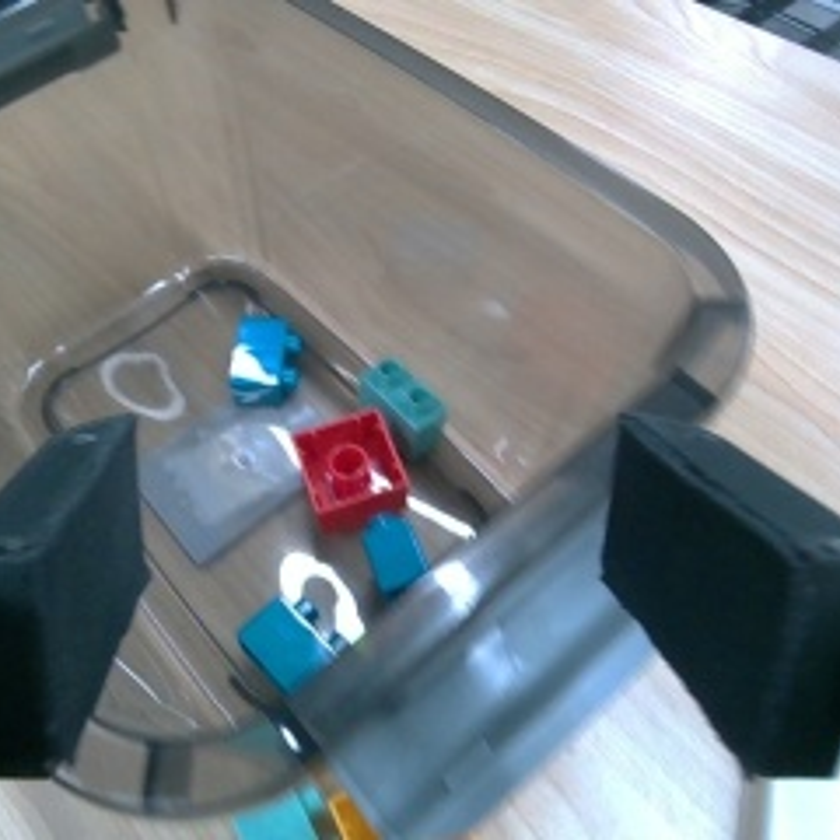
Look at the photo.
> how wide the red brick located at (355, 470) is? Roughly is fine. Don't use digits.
Thirty-four millimetres.
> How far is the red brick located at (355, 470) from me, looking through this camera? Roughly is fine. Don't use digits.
Two hundred sixty-four millimetres.
